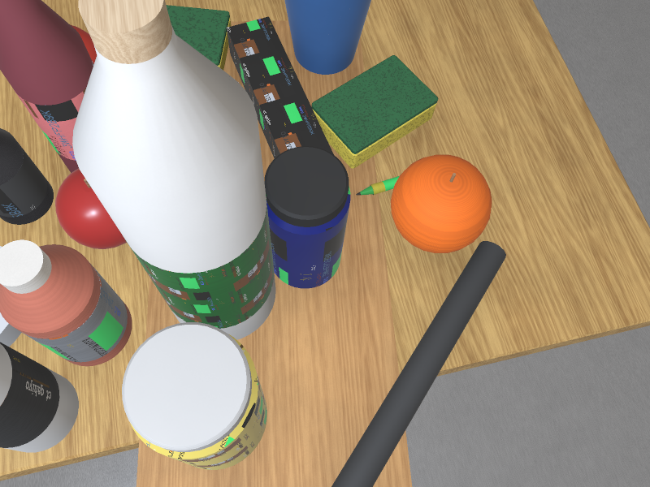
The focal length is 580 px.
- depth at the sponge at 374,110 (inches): 21.1
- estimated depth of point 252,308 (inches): 16.9
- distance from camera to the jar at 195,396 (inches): 12.7
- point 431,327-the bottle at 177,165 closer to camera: bottle at 177,165
